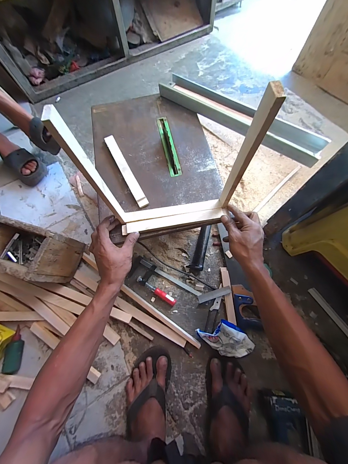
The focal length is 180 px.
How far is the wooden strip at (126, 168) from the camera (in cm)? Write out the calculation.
Edges: (107, 136), (145, 206)
Physical size ≈ 22.0 cm
Size in pixels = √((145 − 107)² + (206 − 136)²) = 80 px
Depth = focal length × physical size / size in pixels = 180 × 22.0 / 80 = 49.5 cm
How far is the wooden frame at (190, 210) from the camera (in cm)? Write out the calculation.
Edges: (42, 122), (285, 96)
Physical size ≈ 43.3 cm
Size in pixels = √((285 − 42)² + (122 − 96)²) = 244 px
Depth = focal length × physical size / size in pixels = 180 × 43.3 / 244 = 31.9 cm
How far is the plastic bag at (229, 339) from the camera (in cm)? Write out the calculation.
Edges: (196, 330), (254, 347)
Physical size ≈ 18.2 cm
Size in pixels = √((254 − 196)² + (347 − 330)²) = 60 px
Depth = focal length × physical size / size in pixels = 180 × 18.2 / 60 = 54.6 cm
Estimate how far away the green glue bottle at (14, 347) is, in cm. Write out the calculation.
Edges: (18, 325), (10, 374)
Physical size ≈ 15.2 cm
Size in pixels = √((18 − 10)² + (374 − 325)²) = 50 px
Depth = focal length × physical size / size in pixels = 180 × 15.2 / 50 = 54.7 cm
